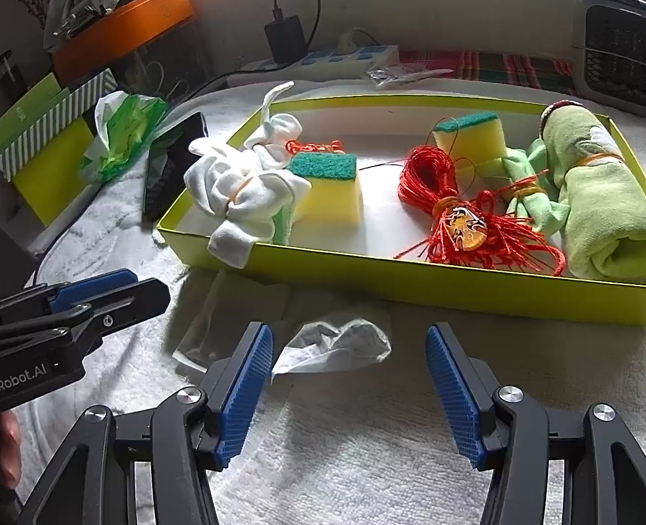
Range to the surface at (597, 306)?
A) 6 centimeters
B) 11 centimeters
B
The surface at (459, 394) — depth?
A) 4 centimeters
B) 8 centimeters
B
Find the distance between the surface at (591, 315) and the camera.
A) 6 centimeters
B) 11 centimeters
C) 3 centimeters
B
Determine whether the surface at (144, 125) is positioned at a distance of less than 20 centimeters from the camera.
A) Yes
B) No
B
Is the surface at (532, 184) farther from the camera than the surface at (416, 54)?
A) Yes
B) No
B
Compute the norm of the vector from the surface at (532, 184) to the surface at (416, 54).
A) 18 centimeters
B) 36 centimeters
B
